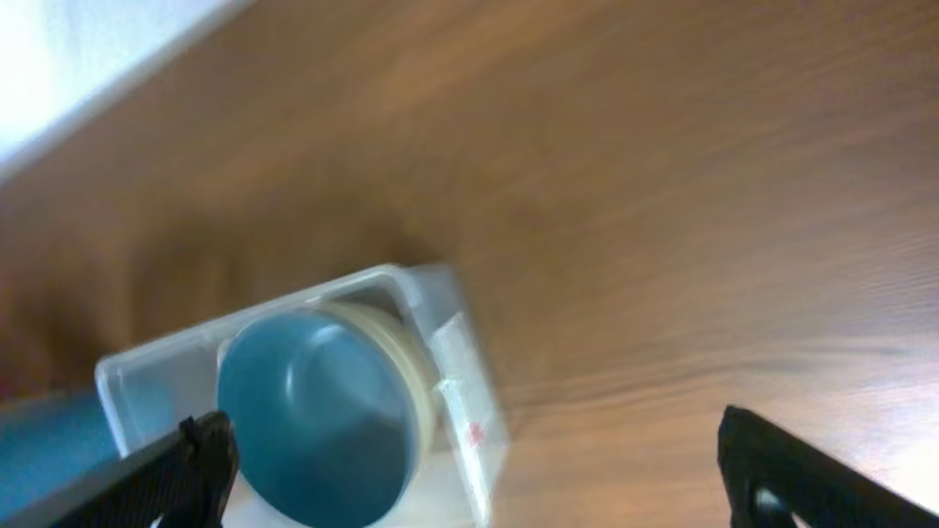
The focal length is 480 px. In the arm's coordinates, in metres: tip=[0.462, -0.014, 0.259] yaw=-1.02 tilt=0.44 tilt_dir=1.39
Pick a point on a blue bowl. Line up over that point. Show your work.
Blue bowl: pixel (314, 401)
Spot straight below the gripper: (588, 262)
Gap right in the image ~ -0.212 m
Gap up in the image ~ -0.124 m
Image right, in the arm's axes = (cos(yaw), sin(yaw)) = (cos(-1.02), sin(-1.02)) = (0.523, -0.852)
Image up, in the arm's axes = (-sin(yaw), cos(yaw)) = (0.852, 0.523)
Move = gap right * image right + gap up * image up = -0.212 * (0.523, -0.852) + (-0.124) * (0.852, 0.523) = (-0.217, 0.116) m
Goal = tip + move = (0.462, -0.014) + (-0.217, 0.116) = (0.245, 0.102) m
Distance to move = sqrt((-0.217)**2 + 0.116**2) = 0.246 m
Lined up to begin with (within 0.02 m)? 0.246 >= 0.02, so no
